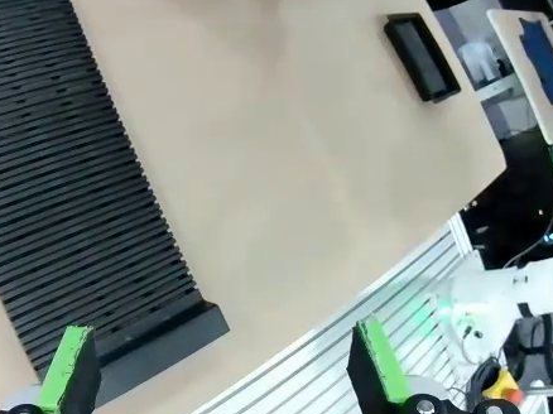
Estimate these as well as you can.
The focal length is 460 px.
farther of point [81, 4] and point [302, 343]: Point [302, 343].
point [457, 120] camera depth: 89.6 cm.
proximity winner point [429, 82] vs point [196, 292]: Point [196, 292].
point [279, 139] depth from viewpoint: 58.8 cm.
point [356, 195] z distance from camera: 64.7 cm.
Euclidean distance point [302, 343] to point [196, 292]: 32.9 cm.
